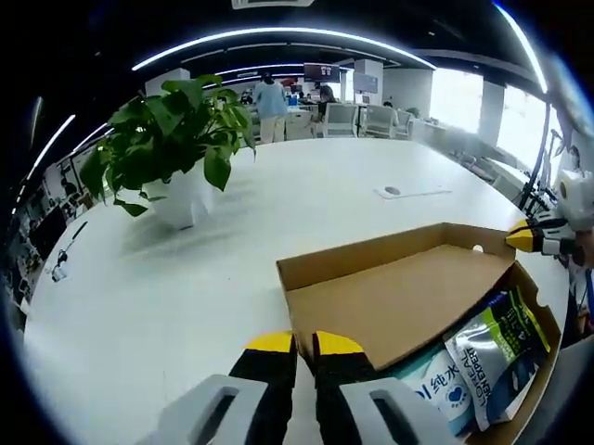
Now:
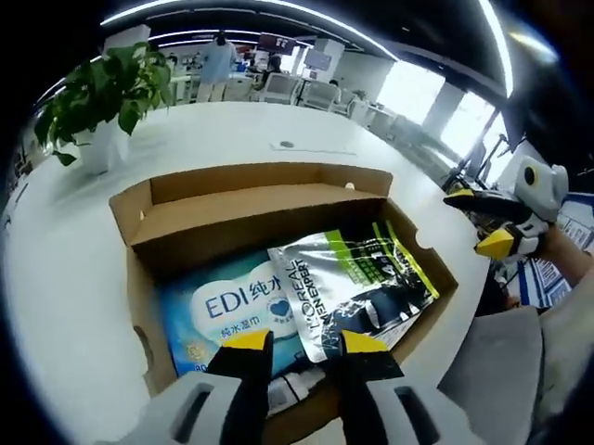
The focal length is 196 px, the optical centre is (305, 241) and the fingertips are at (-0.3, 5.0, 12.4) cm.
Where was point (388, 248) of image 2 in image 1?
[520, 314]
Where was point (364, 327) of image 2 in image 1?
[509, 394]
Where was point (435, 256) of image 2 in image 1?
[549, 312]
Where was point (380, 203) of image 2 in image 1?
[511, 268]
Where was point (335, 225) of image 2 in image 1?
[486, 303]
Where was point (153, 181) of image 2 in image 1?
[282, 263]
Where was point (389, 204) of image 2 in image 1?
[517, 267]
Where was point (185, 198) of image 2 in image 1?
[322, 282]
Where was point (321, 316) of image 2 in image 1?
[486, 394]
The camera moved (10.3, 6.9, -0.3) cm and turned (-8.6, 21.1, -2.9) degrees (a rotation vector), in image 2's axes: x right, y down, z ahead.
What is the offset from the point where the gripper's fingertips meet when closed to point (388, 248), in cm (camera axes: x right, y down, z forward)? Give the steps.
Match in image 1: (520, 314)
Lens distortion: too large to triangulate
Depth ≈ 21.6 cm
Right of the camera ≈ 9.7 cm
Down from the camera ≈ 0.8 cm
From the fingertips = (right, down, depth) - fingertips = (9.7, 0.8, 21.6) - (-0.3, 5.0, 12.4) = (10.0, -4.2, 9.2) cm
Between the fingers? no
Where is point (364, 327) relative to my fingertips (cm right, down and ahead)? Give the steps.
Match in image 1: (509, 394)
Lens distortion: too large to triangulate
Depth ≈ 14.3 cm
Right of the camera ≈ 4.7 cm
Down from the camera ≈ 7.0 cm
From the fingertips = (right, down, depth) - fingertips = (4.7, 7.0, 14.3) - (-0.3, 5.0, 12.4) = (5.0, 2.0, 1.9) cm
Between the fingers? no
